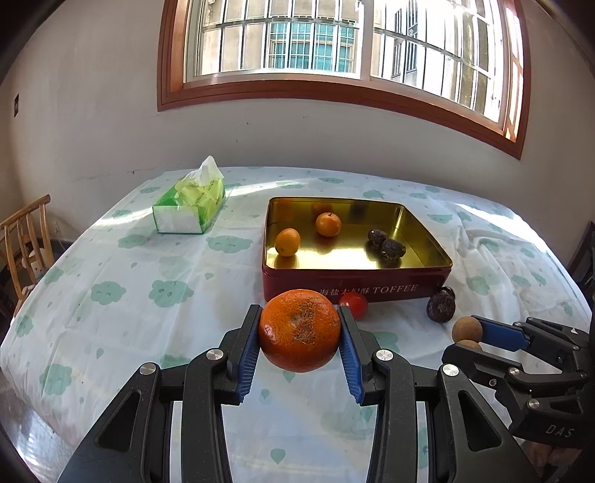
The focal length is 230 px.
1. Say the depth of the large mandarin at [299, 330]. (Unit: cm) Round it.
I'd estimate 9 cm.
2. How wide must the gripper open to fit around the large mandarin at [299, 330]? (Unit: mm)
roughly 38 mm
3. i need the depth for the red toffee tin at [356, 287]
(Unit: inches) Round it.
9 in or so.
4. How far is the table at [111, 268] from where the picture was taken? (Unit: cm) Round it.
The table at [111, 268] sits about 26 cm away.
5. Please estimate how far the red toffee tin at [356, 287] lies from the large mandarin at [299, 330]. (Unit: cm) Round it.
They're about 16 cm apart.
